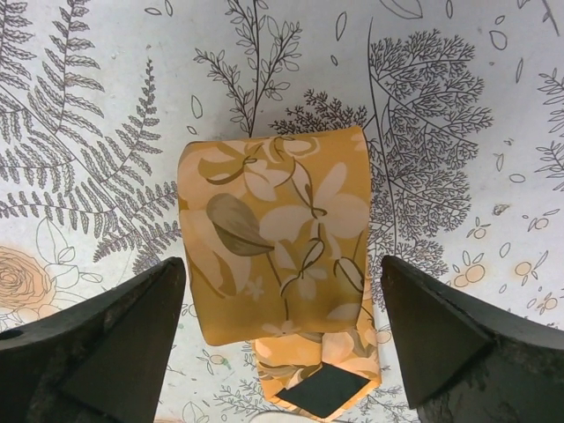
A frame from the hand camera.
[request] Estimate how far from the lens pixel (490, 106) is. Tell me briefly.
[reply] 5.8 inches.
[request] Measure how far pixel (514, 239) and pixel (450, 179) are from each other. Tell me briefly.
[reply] Roughly 2.0 inches.
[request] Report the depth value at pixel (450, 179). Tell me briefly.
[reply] 6.4 inches, roughly.
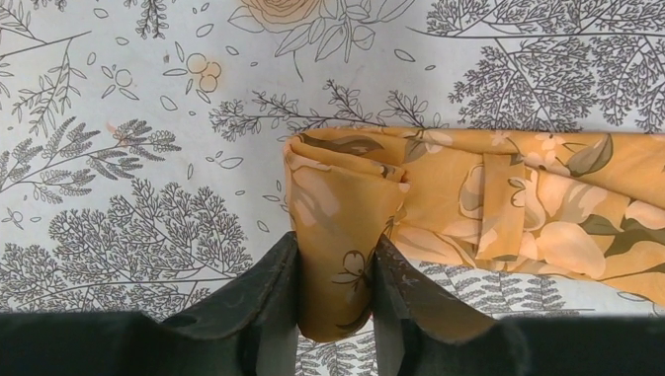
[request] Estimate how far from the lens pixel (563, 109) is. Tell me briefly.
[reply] 6.3 inches.
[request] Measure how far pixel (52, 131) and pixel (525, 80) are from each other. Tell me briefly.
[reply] Roughly 8.4 inches.
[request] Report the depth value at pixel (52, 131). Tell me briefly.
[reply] 8.1 inches, roughly.
